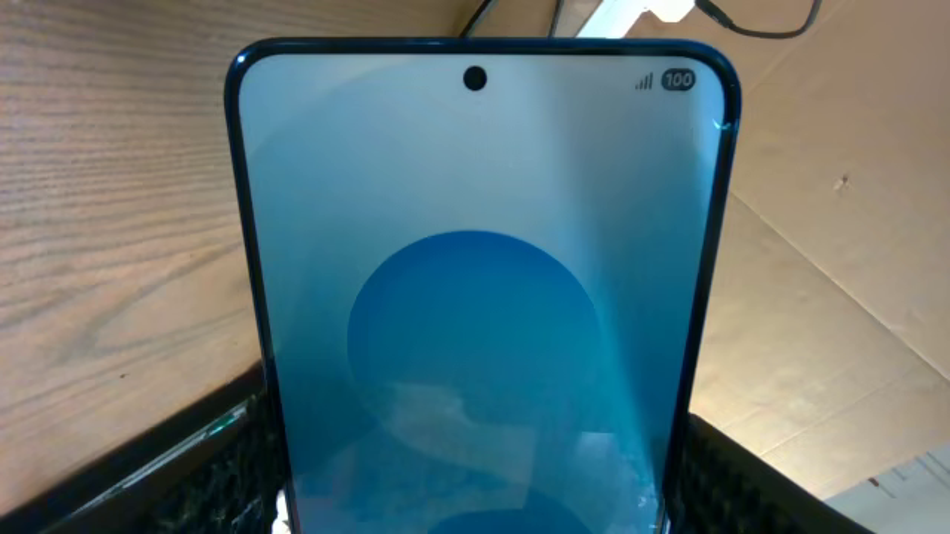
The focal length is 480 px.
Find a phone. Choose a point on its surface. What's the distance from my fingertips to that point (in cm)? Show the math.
Where the fingertips would meet: pixel (473, 438), depth: about 9.5 cm
Phone: pixel (483, 178), depth: about 7.0 cm
Ahead = object depth - fingertip depth = 7.0 - 9.5 = -2.5 cm
Right of the fingertips: about 0.2 cm
Down from the fingertips: about -4.7 cm
Total distance = sqrt(ahead^2 + right^2 + down^2) = sqrt((-2.5)^2 + 0.2^2 + (-4.7)^2) = 5.3 cm
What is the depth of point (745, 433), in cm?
88.6
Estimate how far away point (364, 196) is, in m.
0.071
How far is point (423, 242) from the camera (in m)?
0.073
